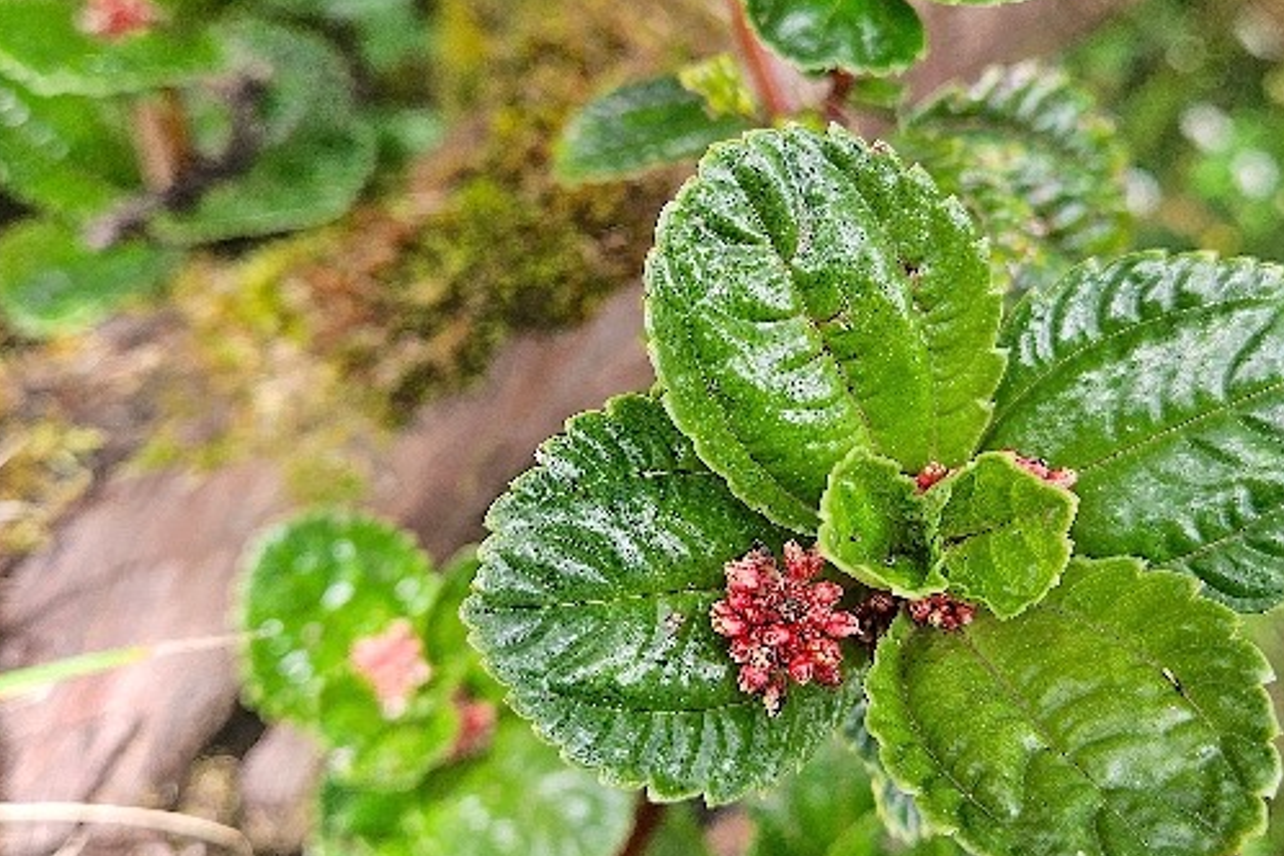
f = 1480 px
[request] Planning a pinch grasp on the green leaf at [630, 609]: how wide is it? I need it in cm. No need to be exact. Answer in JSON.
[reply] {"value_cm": 4}
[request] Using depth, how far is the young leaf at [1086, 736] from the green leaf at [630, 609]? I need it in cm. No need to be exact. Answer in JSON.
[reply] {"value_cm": 4}
